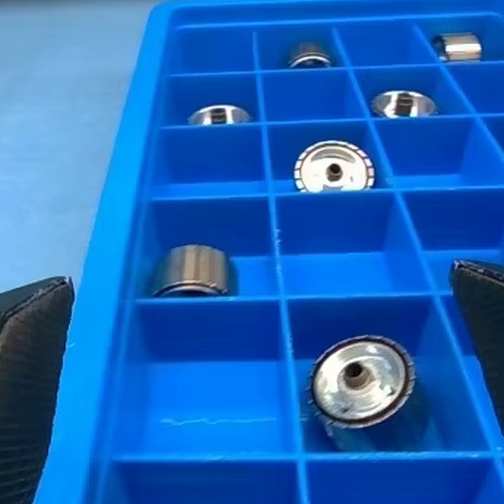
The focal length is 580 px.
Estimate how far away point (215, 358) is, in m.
0.217
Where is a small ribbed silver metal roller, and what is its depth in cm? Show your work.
Pixel: (195, 270)
Opposite edges: (158, 270), (233, 270)
Span in the image = 233 - 158 = 75 px
Physical span ≈ 2.9 cm
Depth = focal length · physical span / span in the image = 580 · 2.9 / 75 = 22.4 cm
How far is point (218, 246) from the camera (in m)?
0.249
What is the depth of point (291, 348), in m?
0.191
